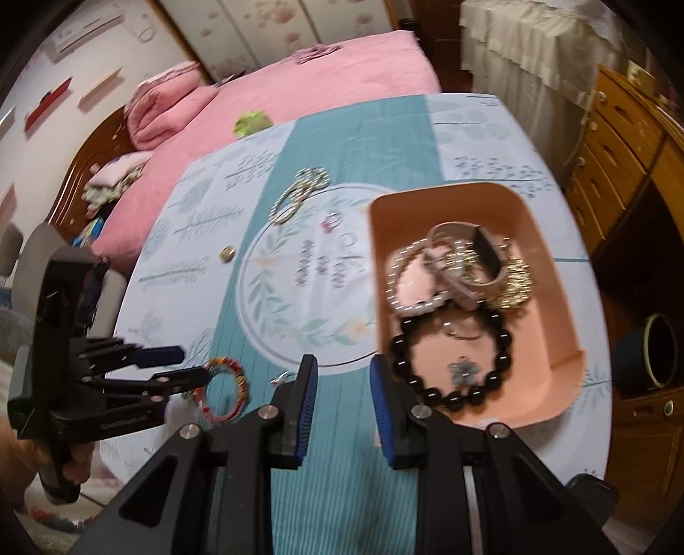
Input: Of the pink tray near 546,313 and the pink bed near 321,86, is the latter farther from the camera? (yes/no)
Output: yes
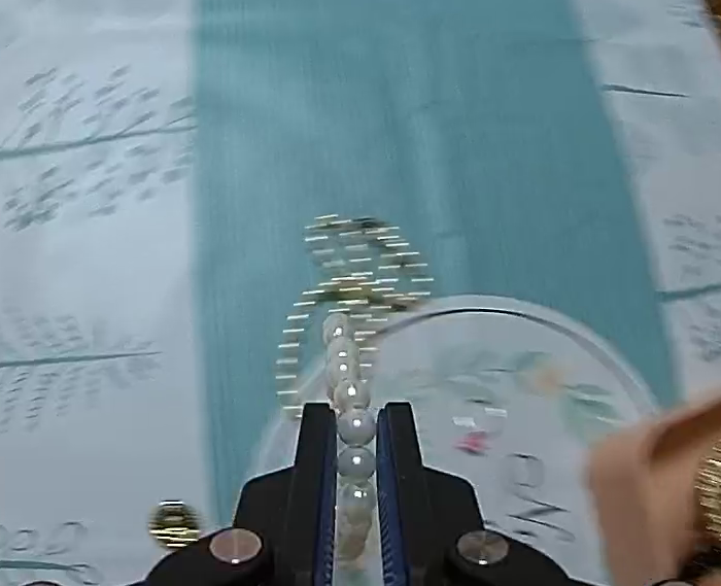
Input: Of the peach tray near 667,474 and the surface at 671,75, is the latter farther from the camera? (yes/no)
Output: yes
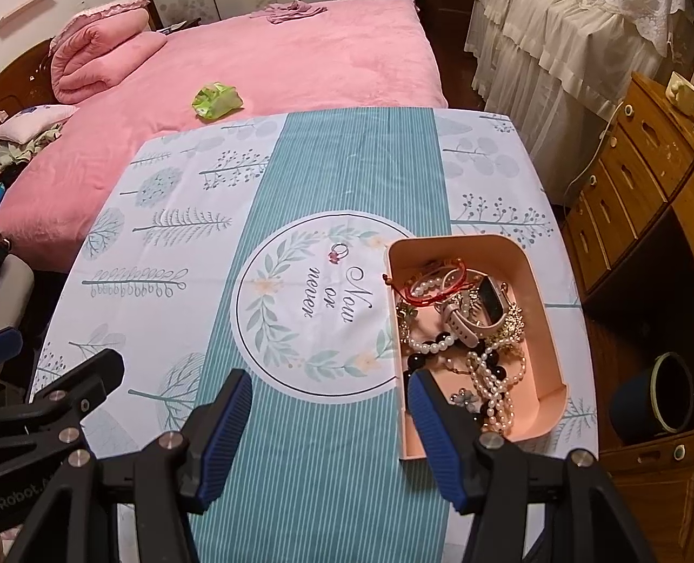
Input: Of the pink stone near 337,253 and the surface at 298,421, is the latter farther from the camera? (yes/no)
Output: no
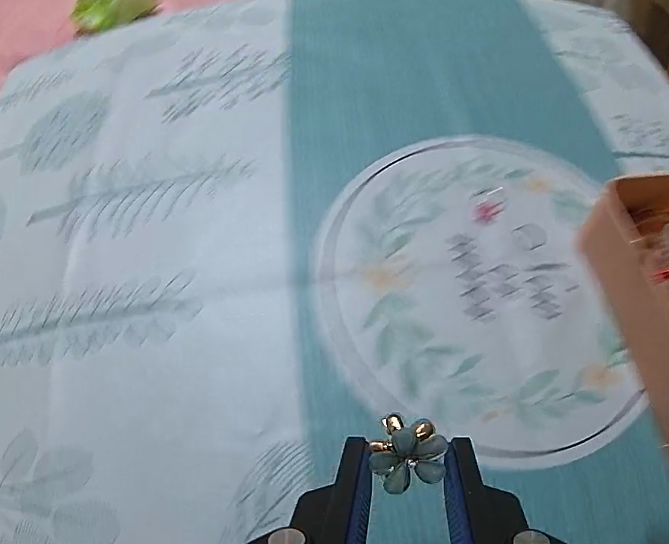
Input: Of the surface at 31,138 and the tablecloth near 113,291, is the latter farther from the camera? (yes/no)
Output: no
